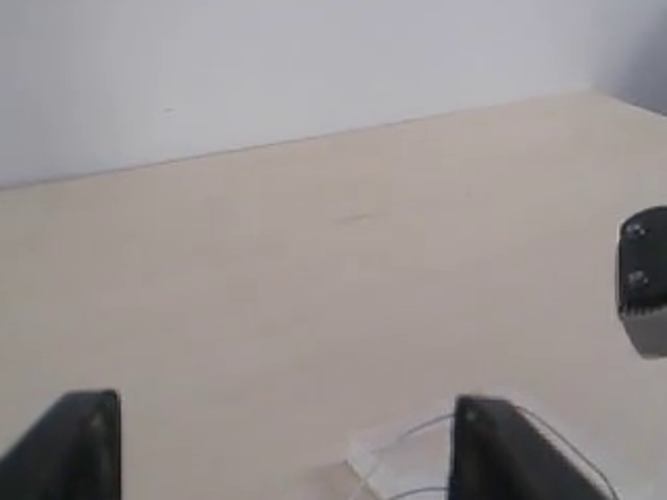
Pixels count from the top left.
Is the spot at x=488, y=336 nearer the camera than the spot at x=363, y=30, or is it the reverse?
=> the spot at x=488, y=336
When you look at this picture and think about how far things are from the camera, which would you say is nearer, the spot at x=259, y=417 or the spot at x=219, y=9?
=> the spot at x=259, y=417
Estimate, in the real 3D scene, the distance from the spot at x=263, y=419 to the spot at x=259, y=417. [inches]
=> 0.1 inches
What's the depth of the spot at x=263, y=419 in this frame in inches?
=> 20.0 inches
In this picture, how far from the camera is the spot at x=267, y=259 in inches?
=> 26.0 inches
